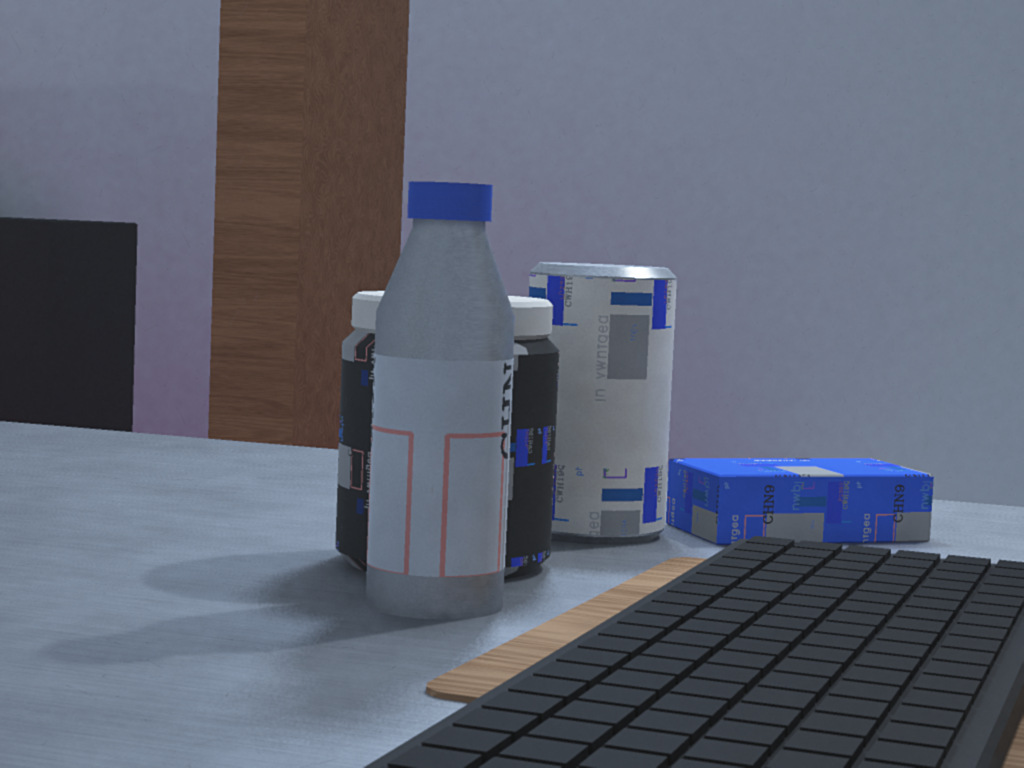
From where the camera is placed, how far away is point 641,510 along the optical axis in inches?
32.44

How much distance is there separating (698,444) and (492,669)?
4586 mm

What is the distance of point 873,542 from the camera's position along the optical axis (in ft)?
2.82

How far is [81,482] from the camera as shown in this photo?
944 mm

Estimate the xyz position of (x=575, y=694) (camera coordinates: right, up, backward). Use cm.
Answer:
(1.6, -8.0, -48.3)

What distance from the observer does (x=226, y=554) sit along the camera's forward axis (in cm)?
76.0

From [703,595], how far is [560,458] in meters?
0.21

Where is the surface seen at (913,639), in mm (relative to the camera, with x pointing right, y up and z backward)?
(121, -77, -562)

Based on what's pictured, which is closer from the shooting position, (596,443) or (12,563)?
(12,563)

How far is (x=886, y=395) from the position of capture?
18.125ft

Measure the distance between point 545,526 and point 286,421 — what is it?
1709 millimetres

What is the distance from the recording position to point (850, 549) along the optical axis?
722 millimetres

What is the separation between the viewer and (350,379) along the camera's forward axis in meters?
0.73

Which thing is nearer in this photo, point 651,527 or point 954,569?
point 954,569

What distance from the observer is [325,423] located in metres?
2.52

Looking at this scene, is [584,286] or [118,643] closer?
[118,643]

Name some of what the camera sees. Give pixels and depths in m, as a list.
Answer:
- keyboard [768, 671]: 0.524 m
- can [610, 398]: 0.813 m

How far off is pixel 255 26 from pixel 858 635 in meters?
1.96
